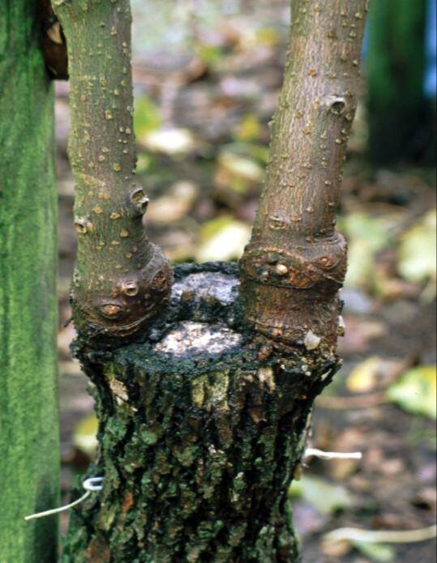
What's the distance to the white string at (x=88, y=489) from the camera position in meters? About 0.505 metres.
